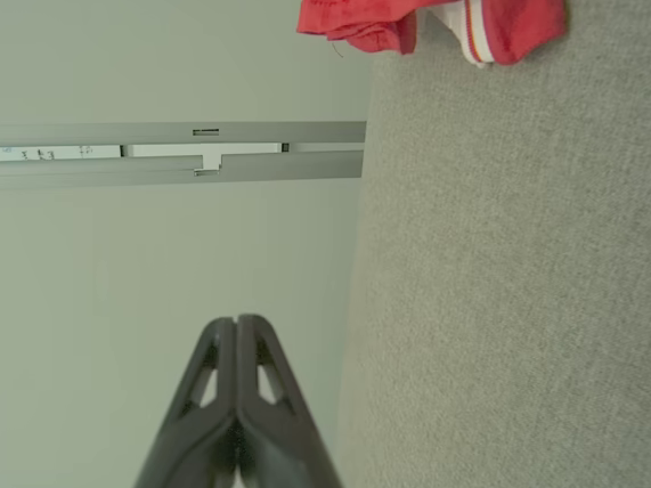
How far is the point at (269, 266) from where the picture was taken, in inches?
32.0 inches
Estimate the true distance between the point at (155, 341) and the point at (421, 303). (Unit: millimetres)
577 millimetres
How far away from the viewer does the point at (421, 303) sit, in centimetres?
33.0 centimetres
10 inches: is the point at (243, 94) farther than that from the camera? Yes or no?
yes
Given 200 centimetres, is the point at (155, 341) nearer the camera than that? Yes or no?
yes
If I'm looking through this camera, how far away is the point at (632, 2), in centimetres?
19.0 centimetres
